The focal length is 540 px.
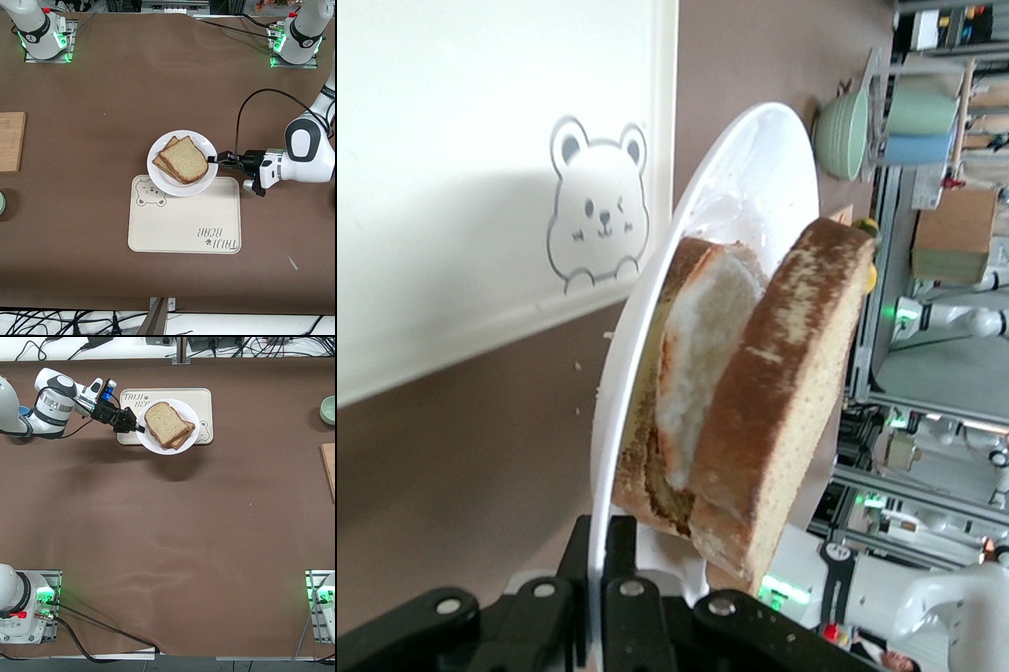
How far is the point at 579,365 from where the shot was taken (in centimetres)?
35.1

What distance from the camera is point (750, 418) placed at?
0.136m

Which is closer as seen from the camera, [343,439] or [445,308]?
[343,439]

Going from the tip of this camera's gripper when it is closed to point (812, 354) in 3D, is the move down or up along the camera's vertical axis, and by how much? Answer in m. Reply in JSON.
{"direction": "up", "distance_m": 0.059}

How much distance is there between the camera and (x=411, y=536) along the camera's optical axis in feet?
0.808

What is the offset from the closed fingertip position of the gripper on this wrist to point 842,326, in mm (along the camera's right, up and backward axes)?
(73, 67, -8)

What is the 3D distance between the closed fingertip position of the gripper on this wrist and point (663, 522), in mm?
20

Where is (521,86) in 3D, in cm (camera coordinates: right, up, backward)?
(-7.5, 12.3, -26.2)

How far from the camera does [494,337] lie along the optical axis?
0.275 metres

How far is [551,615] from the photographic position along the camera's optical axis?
0.106 metres

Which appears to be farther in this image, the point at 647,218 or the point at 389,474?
the point at 647,218

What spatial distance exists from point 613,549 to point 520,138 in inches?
8.28

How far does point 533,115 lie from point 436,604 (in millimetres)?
238

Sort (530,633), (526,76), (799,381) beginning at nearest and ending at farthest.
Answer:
(530,633), (799,381), (526,76)

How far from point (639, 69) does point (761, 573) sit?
1.017ft

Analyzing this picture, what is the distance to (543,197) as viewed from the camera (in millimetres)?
290

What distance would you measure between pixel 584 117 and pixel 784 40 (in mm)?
397

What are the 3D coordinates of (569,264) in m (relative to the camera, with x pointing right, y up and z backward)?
(-0.062, 0.043, -0.322)

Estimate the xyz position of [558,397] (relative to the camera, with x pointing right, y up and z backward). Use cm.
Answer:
(-7.2, -3.8, -33.6)

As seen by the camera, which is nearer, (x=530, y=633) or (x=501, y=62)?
(x=530, y=633)

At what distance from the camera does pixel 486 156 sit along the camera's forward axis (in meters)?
0.250

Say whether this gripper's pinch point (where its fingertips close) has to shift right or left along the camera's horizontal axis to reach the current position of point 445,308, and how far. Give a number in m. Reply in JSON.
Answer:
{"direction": "left", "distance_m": 0.083}

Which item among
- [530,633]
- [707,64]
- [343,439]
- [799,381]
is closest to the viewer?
[530,633]

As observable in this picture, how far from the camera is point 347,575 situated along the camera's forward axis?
219 mm

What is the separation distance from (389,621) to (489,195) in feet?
0.659

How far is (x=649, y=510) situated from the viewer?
163mm

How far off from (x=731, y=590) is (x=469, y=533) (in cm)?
21.5
